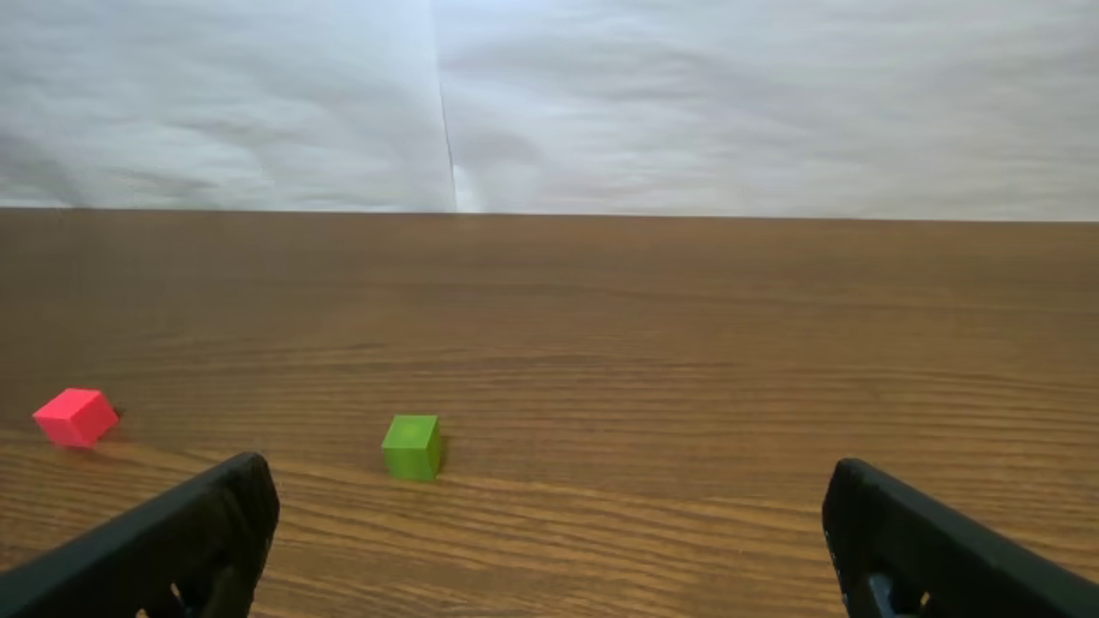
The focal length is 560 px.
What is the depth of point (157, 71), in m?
0.639
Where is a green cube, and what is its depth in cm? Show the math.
Pixel: (414, 448)
Edge pixels: (412, 416), (412, 478)
Size in pixels = 478 − 416 = 62 px
Physical size ≈ 3.6 cm
Depth = focal length × physical size / size in pixels = 560 × 3.6 / 62 = 32.5 cm
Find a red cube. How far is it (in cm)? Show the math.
Pixel: (78, 418)
Edge pixels: (59, 395), (95, 441)
Size in pixels = √((95 − 59)² + (441 − 395)²) = 58 px
Physical size ≈ 3.8 cm
Depth = focal length × physical size / size in pixels = 560 × 3.8 / 58 = 36.7 cm
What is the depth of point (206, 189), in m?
0.717
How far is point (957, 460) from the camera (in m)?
0.319
